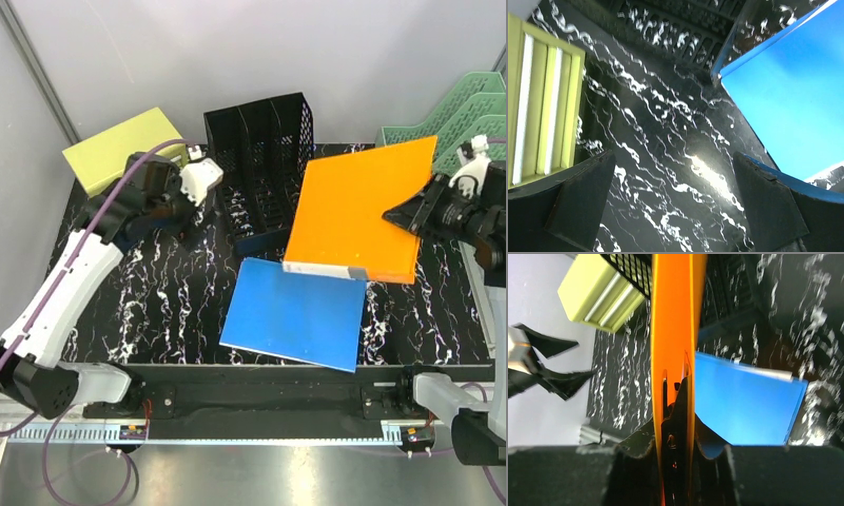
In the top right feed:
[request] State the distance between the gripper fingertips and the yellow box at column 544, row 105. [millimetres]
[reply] About 335 millimetres.
